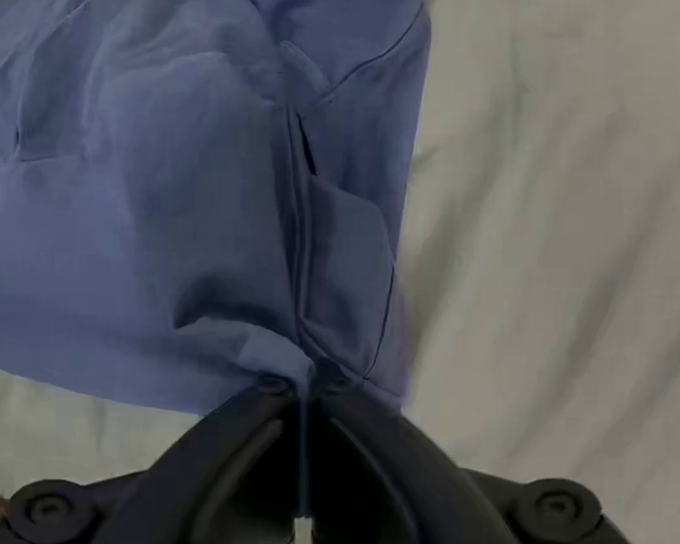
Depth estimate for the point at (383, 272), please. Use centimeters. Format: JSON
Answer: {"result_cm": 14.1}
Which sits in front relative to the camera, the point at (341, 419) or the point at (356, 113)? Format: JSON
Answer: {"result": "point at (341, 419)"}
So how far away from us is the point at (332, 80) in this picture? Use centimeters. Format: JSON
Answer: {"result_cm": 15.7}
Please report the distance between the lens and the point at (273, 2). Use centimeters. Format: JSON
Answer: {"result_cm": 16.6}
